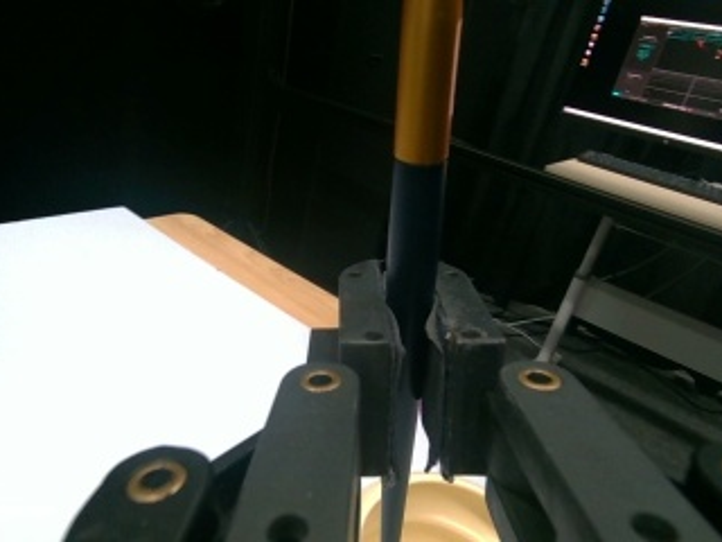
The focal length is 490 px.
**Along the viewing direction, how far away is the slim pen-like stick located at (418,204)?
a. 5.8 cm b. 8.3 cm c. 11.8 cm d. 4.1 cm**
b

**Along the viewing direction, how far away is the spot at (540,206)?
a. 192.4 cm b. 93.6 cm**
a

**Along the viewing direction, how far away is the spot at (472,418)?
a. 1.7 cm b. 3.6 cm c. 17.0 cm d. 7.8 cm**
d

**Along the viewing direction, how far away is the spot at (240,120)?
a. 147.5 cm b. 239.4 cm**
a

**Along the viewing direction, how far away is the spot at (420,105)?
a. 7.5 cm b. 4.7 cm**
a

